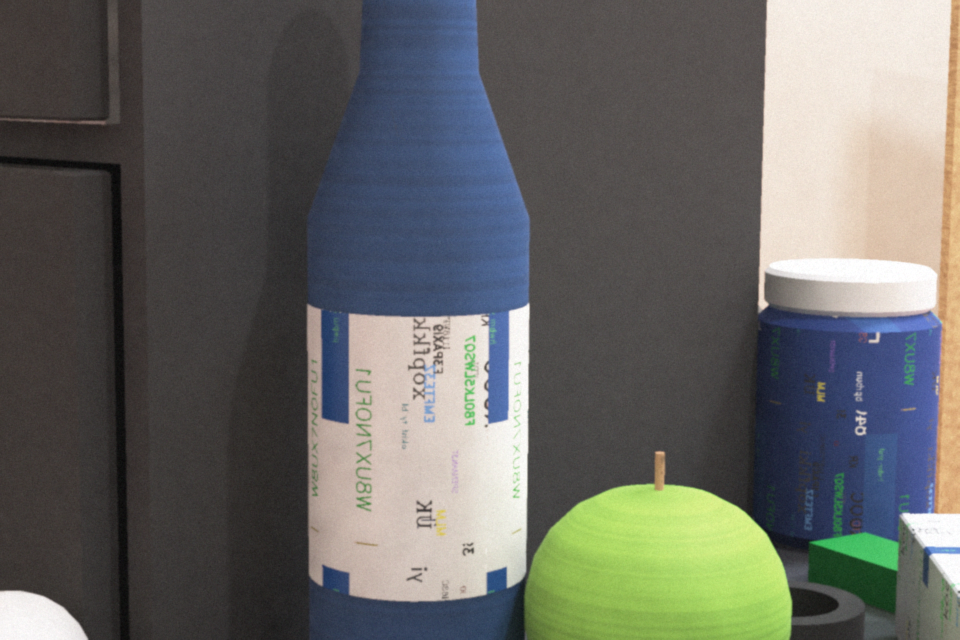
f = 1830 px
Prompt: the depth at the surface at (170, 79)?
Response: Depth: 47.8 cm.

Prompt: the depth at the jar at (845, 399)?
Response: Depth: 66.7 cm.

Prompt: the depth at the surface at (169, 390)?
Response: Depth: 48.8 cm.

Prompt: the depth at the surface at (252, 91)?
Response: Depth: 49.9 cm.

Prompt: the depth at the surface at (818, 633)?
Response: Depth: 53.1 cm.

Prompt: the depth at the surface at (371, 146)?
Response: Depth: 47.2 cm.

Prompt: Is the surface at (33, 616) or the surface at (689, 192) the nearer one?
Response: The surface at (33, 616), I think.

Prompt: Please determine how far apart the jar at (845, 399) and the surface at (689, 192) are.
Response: About 9.6 cm apart.

